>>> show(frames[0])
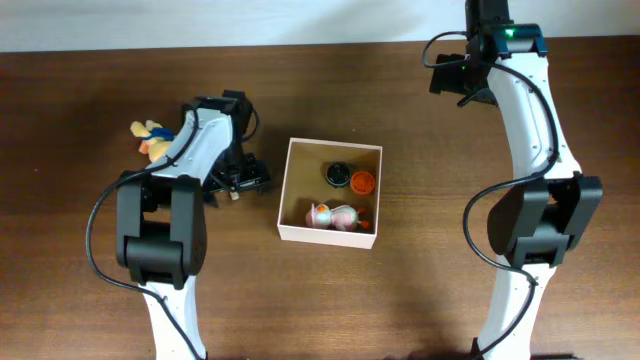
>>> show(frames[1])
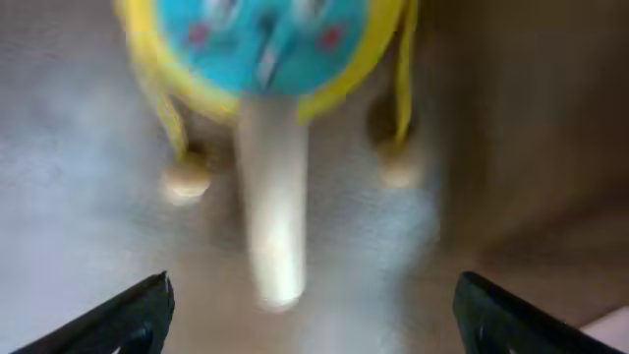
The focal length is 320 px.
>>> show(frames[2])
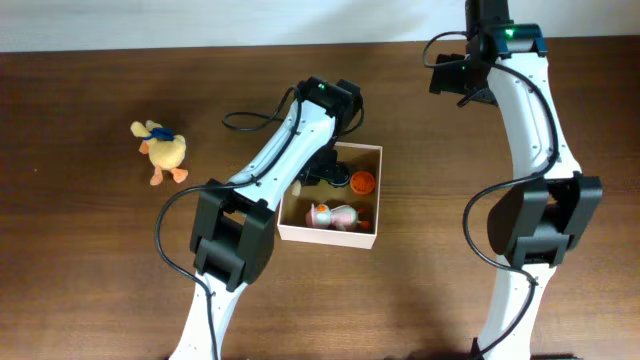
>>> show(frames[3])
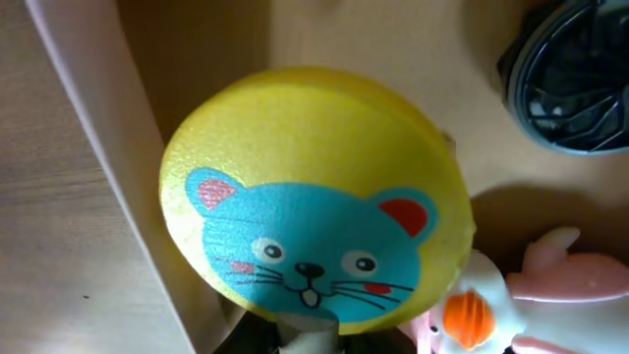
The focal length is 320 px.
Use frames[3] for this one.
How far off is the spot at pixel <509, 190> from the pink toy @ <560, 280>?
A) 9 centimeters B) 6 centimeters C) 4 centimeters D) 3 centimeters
C) 4 centimeters
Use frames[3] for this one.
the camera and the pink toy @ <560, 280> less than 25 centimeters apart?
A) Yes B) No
A) Yes
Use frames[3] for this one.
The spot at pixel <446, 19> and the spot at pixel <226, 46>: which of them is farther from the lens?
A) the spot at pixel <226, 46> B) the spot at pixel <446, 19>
A) the spot at pixel <226, 46>
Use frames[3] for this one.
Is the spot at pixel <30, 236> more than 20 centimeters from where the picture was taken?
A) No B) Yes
B) Yes
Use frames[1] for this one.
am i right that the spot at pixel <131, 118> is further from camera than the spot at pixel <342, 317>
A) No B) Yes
A) No
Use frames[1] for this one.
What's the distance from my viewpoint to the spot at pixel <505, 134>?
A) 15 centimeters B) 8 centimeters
B) 8 centimeters
